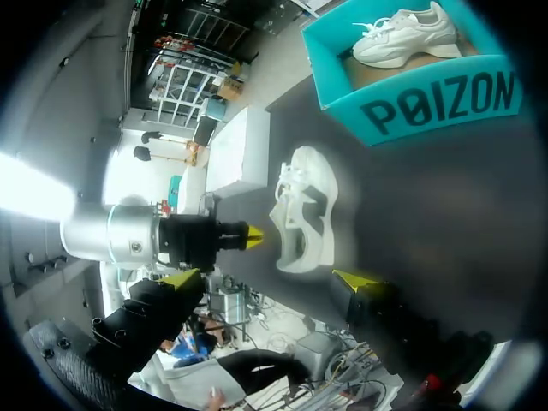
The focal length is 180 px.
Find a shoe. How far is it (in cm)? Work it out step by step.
Location: (306, 188)
Endpoints: (299, 272), (307, 146)
Span in pixels = √((307 − 299)² + (272 − 146)²) = 126 px
Actual span ≈ 27.2 cm
Depth = focal length × actual span ÷ span in pixels = 180 × 27.2 ÷ 126 = 38.9 cm
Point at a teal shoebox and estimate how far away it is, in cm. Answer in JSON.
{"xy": [373, 117], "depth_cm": 22.0}
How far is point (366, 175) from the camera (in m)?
0.32
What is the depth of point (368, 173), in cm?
31.7
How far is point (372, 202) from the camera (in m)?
0.31
